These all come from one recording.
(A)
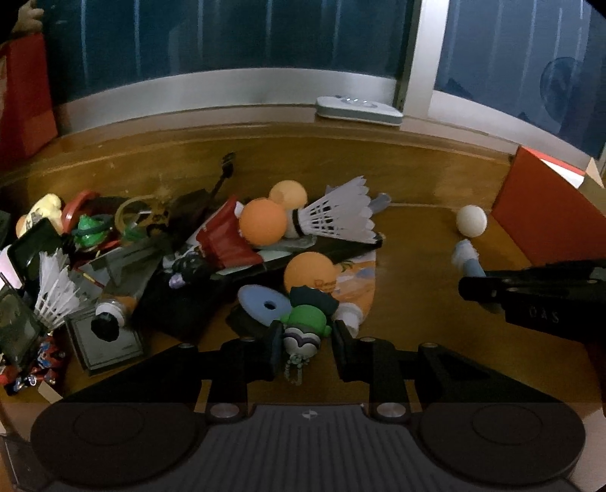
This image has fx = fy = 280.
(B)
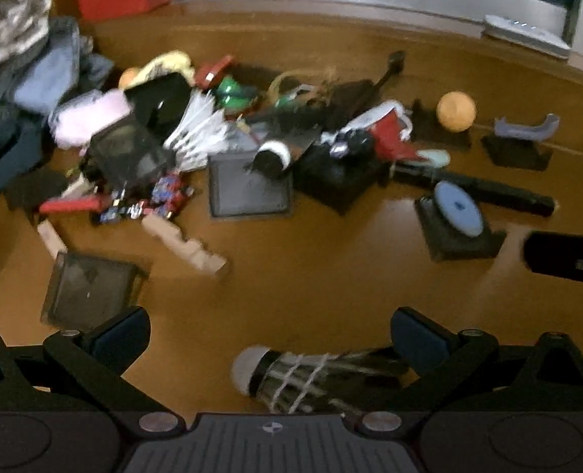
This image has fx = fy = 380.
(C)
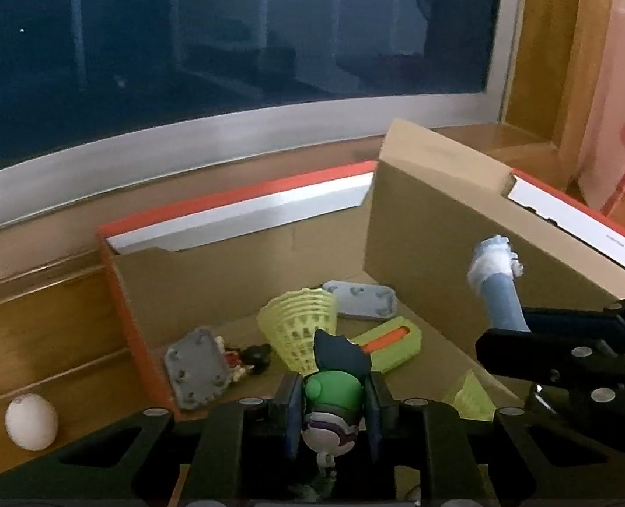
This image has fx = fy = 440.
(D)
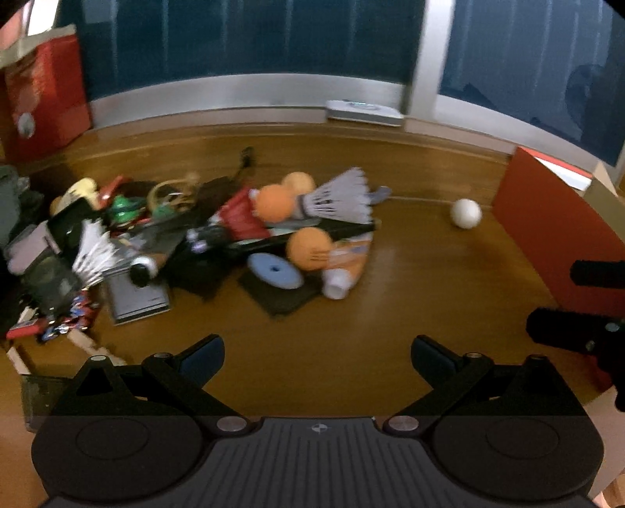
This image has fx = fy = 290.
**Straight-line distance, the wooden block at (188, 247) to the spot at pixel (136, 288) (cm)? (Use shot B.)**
4.4

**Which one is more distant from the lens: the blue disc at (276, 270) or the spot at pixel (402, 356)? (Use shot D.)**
blue disc at (276, 270)

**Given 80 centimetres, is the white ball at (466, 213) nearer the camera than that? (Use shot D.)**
yep

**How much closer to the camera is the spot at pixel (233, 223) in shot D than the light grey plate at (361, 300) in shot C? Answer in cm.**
11.1

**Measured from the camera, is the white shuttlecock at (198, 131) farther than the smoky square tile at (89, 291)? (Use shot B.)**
yep

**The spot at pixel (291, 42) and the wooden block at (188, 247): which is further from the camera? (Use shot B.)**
spot at pixel (291, 42)

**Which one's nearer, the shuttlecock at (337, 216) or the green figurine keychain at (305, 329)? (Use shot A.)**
green figurine keychain

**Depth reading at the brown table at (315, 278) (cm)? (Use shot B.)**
24.0

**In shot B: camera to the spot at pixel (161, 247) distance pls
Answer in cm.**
25.8

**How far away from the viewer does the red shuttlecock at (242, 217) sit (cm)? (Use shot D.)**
28.4

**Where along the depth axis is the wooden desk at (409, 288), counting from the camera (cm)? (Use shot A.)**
24.8

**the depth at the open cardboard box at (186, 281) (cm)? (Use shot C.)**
32.3

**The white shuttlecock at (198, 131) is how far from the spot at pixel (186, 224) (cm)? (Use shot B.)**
7.4

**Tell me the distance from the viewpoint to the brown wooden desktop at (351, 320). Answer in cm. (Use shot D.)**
24.4

